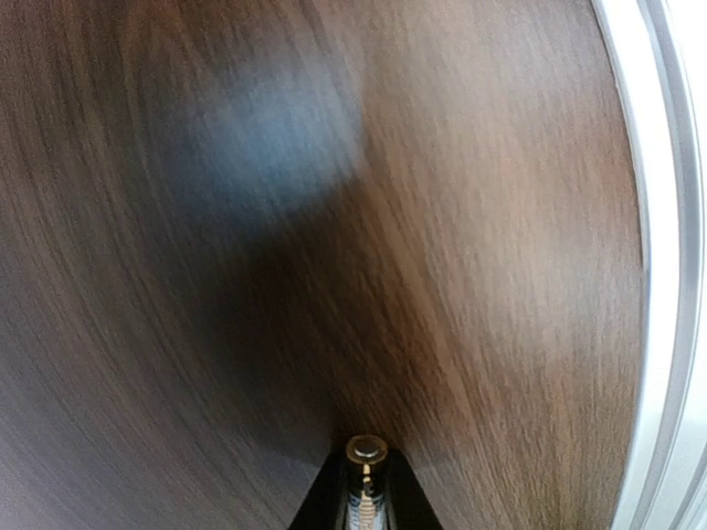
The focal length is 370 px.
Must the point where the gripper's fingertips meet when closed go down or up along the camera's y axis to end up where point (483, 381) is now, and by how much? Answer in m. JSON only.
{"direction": "up", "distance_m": 0.028}

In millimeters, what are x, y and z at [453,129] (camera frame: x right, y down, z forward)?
(16, -26, 62)

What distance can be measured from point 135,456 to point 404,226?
0.12m

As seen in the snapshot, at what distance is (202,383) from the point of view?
8.5cm

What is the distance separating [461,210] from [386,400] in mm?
47

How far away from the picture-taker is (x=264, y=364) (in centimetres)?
8.2

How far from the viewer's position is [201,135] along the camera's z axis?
0.06 m

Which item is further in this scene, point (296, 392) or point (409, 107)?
point (296, 392)

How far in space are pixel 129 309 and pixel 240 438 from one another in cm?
4.5

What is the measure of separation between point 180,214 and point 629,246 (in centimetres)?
9.7

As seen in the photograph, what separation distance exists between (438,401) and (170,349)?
66mm

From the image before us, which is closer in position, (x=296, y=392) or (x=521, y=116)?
(x=521, y=116)

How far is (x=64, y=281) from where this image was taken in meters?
0.08

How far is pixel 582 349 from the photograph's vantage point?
77 millimetres

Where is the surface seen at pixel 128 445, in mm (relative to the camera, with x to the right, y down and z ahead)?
(-78, 56, 98)

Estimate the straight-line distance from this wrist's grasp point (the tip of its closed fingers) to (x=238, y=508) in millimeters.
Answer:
53

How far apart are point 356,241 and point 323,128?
0.072ft

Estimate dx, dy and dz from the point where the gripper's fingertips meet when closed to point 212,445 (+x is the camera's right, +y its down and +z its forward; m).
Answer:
(-0.044, -0.004, 0.001)

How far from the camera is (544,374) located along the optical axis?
0.263ft

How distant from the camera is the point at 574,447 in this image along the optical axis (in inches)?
3.54

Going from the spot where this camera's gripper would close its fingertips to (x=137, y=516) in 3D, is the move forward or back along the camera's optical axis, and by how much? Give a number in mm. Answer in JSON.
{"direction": "forward", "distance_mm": 24}

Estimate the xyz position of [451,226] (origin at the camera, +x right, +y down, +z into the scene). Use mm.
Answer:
(17, -9, 69)

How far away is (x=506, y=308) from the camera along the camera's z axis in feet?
0.24

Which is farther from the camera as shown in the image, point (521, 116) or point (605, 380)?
point (605, 380)

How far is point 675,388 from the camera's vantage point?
0.08m
